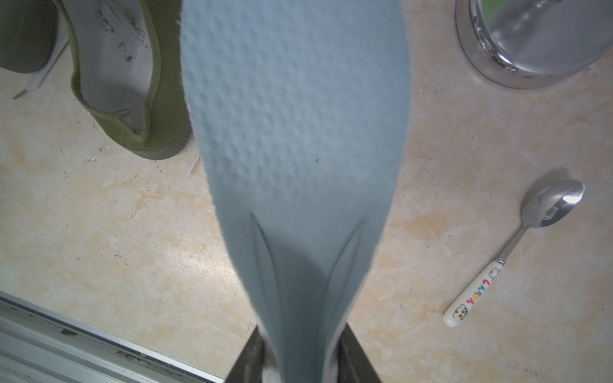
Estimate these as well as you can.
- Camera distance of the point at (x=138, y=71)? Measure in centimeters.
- 23.9 centimeters
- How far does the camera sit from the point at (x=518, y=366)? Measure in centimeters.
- 23.6 centimeters
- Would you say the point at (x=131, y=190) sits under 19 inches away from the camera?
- yep
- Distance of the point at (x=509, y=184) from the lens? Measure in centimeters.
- 22.4 centimeters
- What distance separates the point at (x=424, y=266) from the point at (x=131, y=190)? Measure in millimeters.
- 348 millimeters
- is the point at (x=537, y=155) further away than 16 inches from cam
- nope
